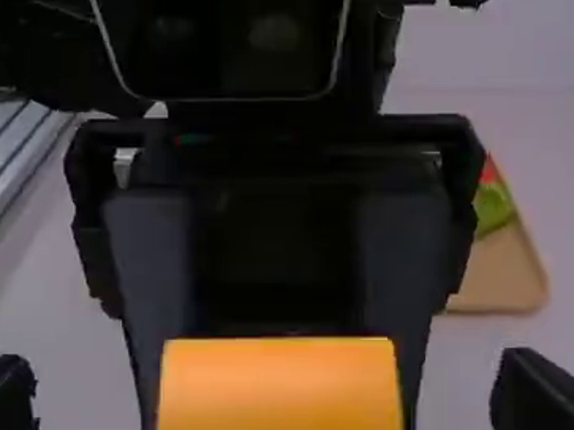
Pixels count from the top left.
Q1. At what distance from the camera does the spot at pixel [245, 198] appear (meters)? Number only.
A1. 0.133

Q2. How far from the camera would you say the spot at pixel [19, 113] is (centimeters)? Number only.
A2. 74.0

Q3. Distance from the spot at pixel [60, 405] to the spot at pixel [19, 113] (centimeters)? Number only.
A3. 42.3

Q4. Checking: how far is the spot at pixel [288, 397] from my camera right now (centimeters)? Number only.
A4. 8.1

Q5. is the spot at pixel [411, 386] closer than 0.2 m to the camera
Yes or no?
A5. Yes

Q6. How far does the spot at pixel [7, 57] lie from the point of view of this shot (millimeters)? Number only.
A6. 210

